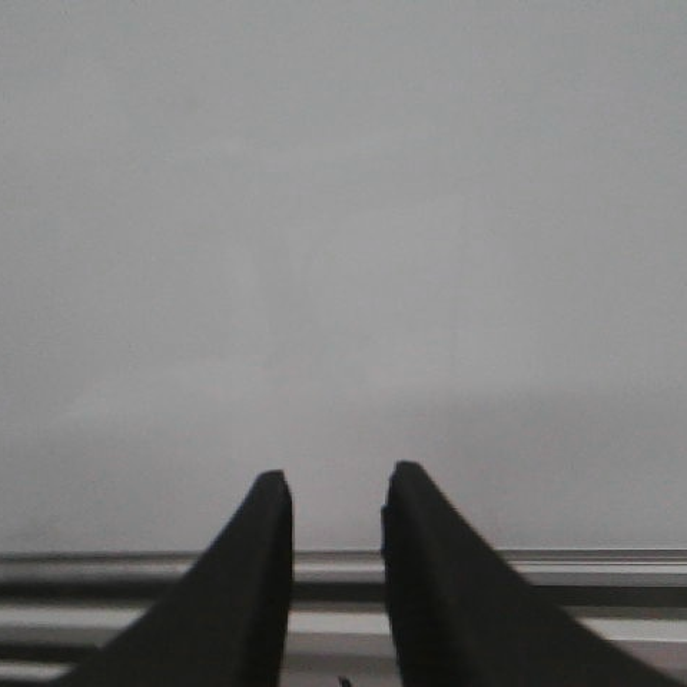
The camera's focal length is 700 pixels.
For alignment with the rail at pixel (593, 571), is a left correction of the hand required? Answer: no
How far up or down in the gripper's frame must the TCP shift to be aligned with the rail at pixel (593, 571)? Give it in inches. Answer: 5.7 inches down
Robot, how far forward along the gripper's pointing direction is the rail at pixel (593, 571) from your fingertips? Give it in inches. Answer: around 6.4 inches
